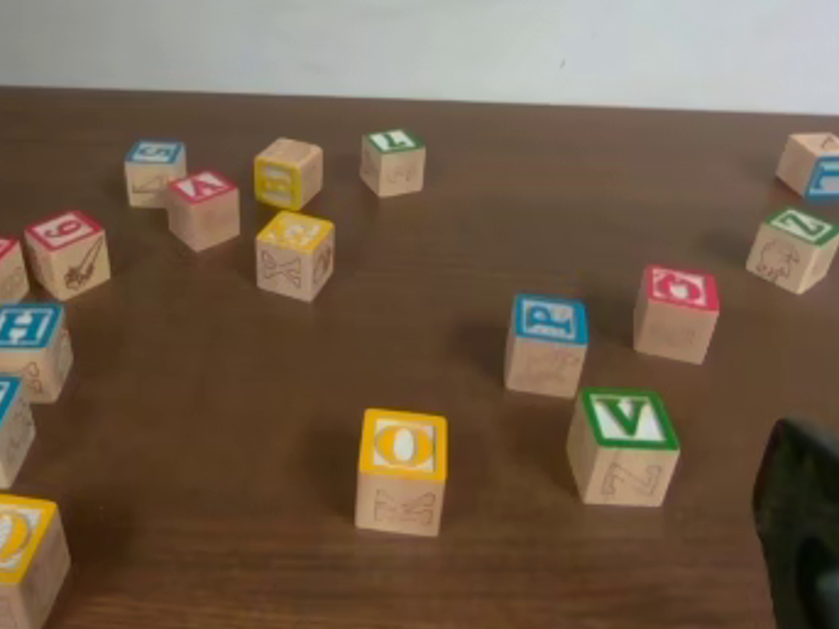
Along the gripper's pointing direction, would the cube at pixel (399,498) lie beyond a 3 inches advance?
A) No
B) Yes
B
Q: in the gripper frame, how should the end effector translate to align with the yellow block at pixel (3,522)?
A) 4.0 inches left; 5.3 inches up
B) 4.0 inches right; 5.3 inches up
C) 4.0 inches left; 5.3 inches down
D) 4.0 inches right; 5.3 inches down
C
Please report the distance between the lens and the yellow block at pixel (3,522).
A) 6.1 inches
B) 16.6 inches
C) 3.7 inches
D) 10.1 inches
D
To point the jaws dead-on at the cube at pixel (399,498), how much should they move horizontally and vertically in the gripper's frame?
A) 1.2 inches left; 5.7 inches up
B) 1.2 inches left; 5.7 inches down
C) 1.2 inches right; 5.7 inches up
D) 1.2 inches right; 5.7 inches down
D
